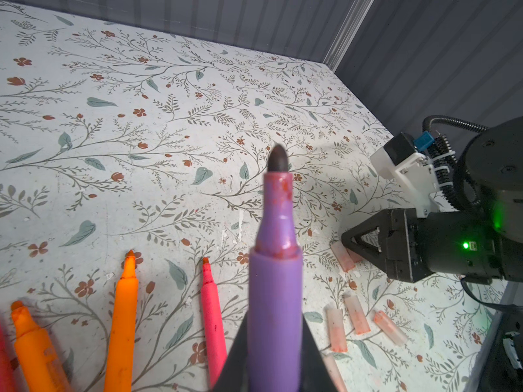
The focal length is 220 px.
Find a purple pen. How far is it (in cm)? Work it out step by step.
Position in the image: (275, 286)
Opposite edges: (249, 268), (302, 268)
Size in pixels = 302 - 249 = 53 px
True size ~ 1.3 cm
Depth = focal length * true size / size in pixels = 220 * 1.3 / 53 = 5.4 cm
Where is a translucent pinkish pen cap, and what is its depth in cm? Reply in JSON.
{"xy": [384, 321], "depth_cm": 25.2}
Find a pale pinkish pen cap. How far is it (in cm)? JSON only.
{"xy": [355, 312], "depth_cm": 24.6}
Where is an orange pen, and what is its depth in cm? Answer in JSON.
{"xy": [37, 357], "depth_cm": 13.9}
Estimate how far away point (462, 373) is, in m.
0.265
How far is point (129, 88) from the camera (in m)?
0.322
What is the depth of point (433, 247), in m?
0.209
